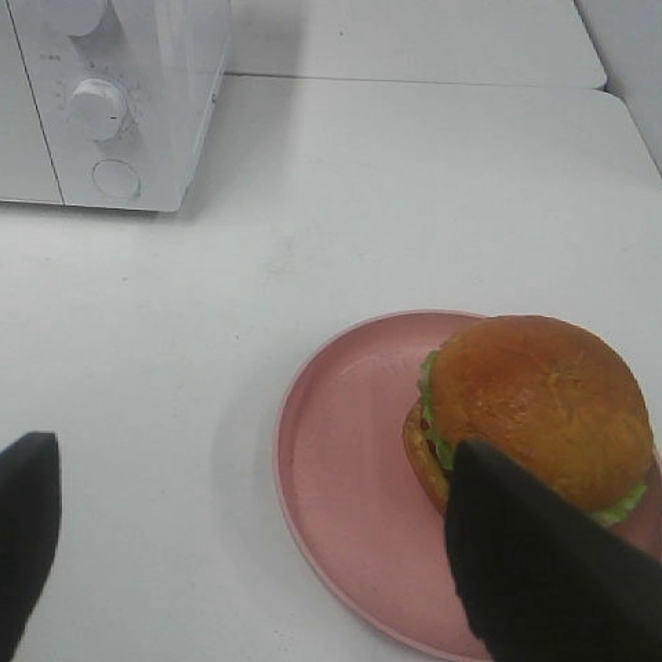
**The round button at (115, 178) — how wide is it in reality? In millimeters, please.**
34mm

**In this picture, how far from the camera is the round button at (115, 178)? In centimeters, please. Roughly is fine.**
51cm

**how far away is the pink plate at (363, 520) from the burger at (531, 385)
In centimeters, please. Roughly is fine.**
12cm

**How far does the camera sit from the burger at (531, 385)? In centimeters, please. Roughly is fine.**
31cm

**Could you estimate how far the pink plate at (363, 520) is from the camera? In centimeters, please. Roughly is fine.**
37cm

